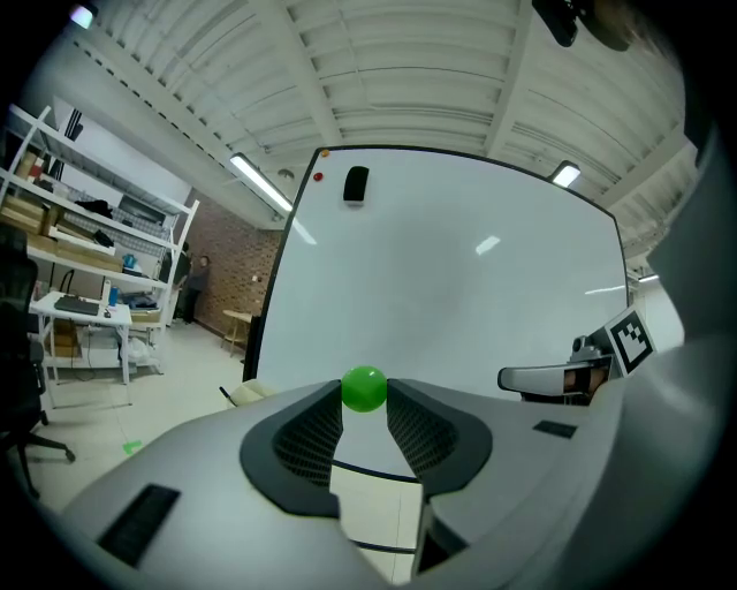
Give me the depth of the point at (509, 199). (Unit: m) 0.37
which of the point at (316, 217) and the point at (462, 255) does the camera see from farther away point at (316, 217)
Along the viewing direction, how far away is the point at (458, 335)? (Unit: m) 0.34
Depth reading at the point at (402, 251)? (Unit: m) 0.39
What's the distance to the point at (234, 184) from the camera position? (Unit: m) 2.19
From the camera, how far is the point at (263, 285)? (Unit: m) 2.98
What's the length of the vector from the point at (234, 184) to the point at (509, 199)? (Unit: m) 3.52
